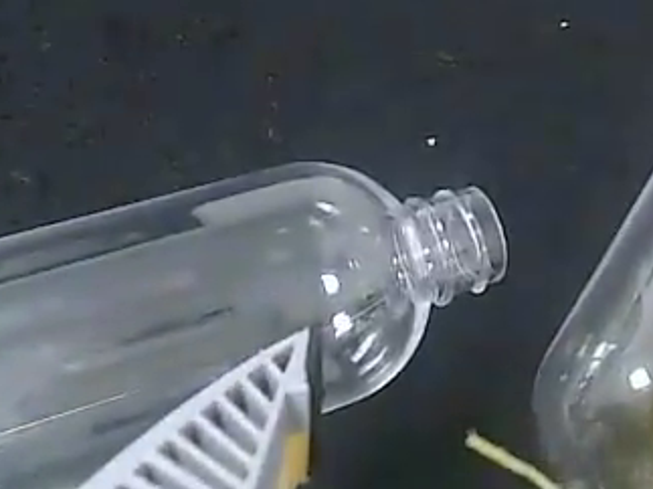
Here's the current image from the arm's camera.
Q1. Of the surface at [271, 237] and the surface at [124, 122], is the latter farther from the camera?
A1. Yes

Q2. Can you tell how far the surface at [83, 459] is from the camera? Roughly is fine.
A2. 144 mm

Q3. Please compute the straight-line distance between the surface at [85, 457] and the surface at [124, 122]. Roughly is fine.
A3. 83 mm

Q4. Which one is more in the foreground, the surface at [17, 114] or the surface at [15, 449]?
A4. The surface at [15, 449]

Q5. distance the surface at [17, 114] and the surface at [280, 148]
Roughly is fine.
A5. 55 mm

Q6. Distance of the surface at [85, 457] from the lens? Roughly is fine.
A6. 144 mm

